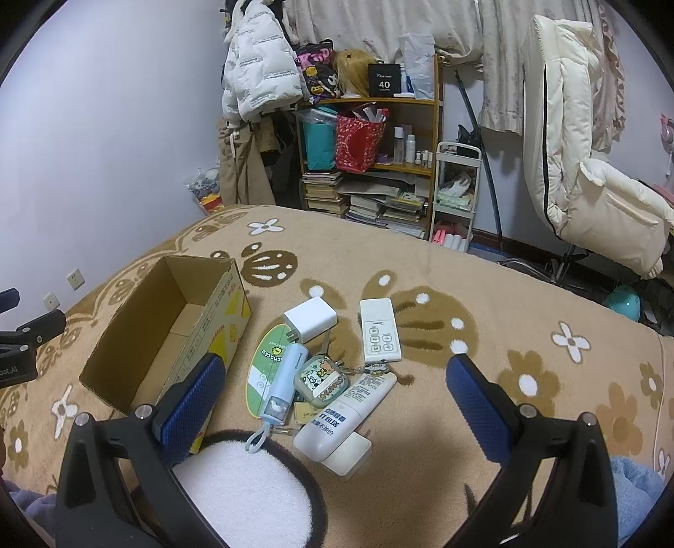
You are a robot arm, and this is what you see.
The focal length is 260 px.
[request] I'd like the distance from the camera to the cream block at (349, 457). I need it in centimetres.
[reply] It's roughly 21.1 cm from the lens.
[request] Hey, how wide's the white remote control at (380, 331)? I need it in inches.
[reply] Around 1.9 in, I'd say.
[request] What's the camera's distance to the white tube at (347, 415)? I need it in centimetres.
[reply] It's about 24.0 cm away.
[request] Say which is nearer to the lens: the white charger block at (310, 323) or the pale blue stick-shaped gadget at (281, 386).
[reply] The pale blue stick-shaped gadget is closer to the camera.
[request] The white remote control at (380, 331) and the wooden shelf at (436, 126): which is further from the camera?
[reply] I think the wooden shelf.
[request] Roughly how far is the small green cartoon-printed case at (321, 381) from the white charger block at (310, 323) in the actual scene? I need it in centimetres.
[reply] approx 9.7 cm
